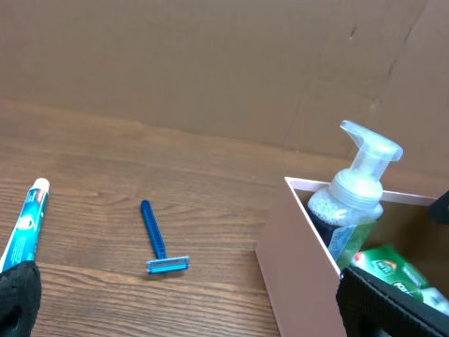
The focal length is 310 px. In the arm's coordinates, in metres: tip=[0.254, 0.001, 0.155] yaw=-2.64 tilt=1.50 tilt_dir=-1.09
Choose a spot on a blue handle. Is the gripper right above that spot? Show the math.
Blue handle: pixel (152, 226)
Where the gripper would land: below the image
Error right in the image: about -0.013 m
Error up in the image: about 0.205 m
Image right, in the arm's axes = (cos(yaw), sin(yaw)) = (cos(-2.64), sin(-2.64)) = (-0.877, -0.481)
Image up, in the arm's axes = (-sin(yaw), cos(yaw)) = (0.481, -0.877)
Move = error right * image right + error up * image up = -0.013 * (-0.877, -0.481) + 0.205 * (0.481, -0.877) = (0.110, -0.174) m
Goal = tip + move = (0.254, 0.001) + (0.110, -0.174) = (0.364, -0.173) m
Distance to move = sqrt(0.110^2 + (-0.174)^2) = 0.206 m
Lined up (within 0.02 m)? 0.206 >= 0.02, so no
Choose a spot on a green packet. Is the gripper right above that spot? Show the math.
Green packet: pixel (381, 261)
Where the gripper would land: below the image
Error right in the image: about 0.240 m
Error up in the image: about 0.169 m
Image right, in the arm's axes = (cos(yaw), sin(yaw)) = (cos(-2.64), sin(-2.64)) = (-0.877, -0.481)
Image up, in the arm's axes = (-sin(yaw), cos(yaw)) = (0.481, -0.877)
Move = error right * image right + error up * image up = 0.240 * (-0.877, -0.481) + 0.169 * (0.481, -0.877) = (-0.129, -0.264) m
Goal = tip + move = (0.254, 0.001) + (-0.129, -0.264) = (0.125, -0.263) m
Distance to move = sqrt((-0.129)^2 + (-0.264)^2) = 0.294 m
Lined up (within 0.02 m)? 0.294 >= 0.02, so no
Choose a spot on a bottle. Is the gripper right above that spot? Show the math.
Bottle: pixel (345, 210)
Where the gripper would land: below the image
Error right in the image: about 0.152 m
Error up in the image: about 0.149 m
Image right, in the arm's axes = (cos(yaw), sin(yaw)) = (cos(-2.64), sin(-2.64)) = (-0.877, -0.481)
Image up, in the arm's axes = (-sin(yaw), cos(yaw)) = (0.481, -0.877)
Move = error right * image right + error up * image up = 0.152 * (-0.877, -0.481) + 0.149 * (0.481, -0.877) = (-0.062, -0.204) m
Goal = tip + move = (0.254, 0.001) + (-0.062, -0.204) = (0.192, -0.203) m
Distance to move = sqrt((-0.062)^2 + (-0.204)^2) = 0.213 m
Lined up (within 0.02 m)? 0.213 >= 0.02, so no
